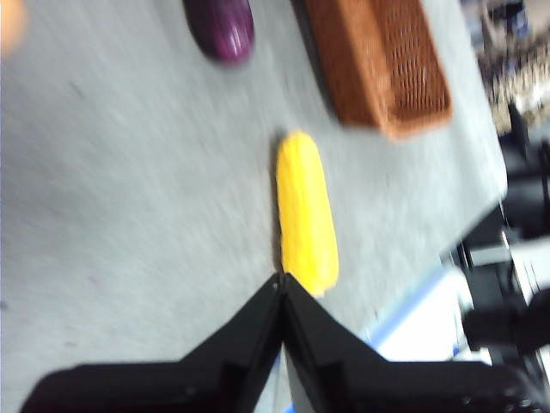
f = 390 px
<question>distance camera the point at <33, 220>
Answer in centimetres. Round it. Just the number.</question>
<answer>20</answer>
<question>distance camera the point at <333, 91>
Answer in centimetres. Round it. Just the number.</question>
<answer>40</answer>
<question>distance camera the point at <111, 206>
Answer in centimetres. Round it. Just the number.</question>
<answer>22</answer>
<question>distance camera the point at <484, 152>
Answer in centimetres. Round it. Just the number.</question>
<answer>74</answer>
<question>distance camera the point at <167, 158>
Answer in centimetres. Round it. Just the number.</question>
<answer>26</answer>
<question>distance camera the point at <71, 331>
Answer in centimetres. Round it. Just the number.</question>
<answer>20</answer>
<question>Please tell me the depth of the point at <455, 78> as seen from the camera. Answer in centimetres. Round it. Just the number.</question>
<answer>70</answer>
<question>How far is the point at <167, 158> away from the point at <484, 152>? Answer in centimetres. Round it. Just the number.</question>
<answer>67</answer>
